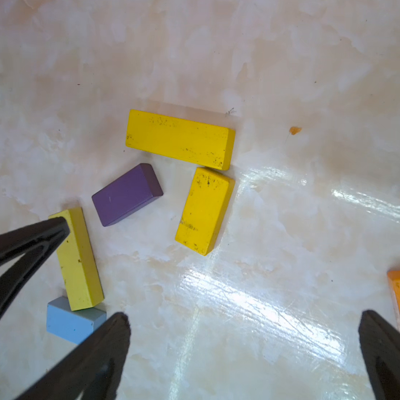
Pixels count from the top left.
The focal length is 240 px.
Along the camera's viewing axis, the spot at pixel x=36, y=267 is 129 mm out.
The Euclidean distance from the spot at pixel x=158, y=90 to the spot at pixel x=235, y=297 measures 179 mm.
The spot at pixel x=204, y=87 appears at a camera distance of 200 mm.
In camera coordinates, the spot at pixel x=235, y=297 has a depth of 203 mm.
The camera's distance to the spot at pixel x=160, y=160 comes out to 224 mm.
The depth of the spot at pixel x=158, y=90 is 219 mm.
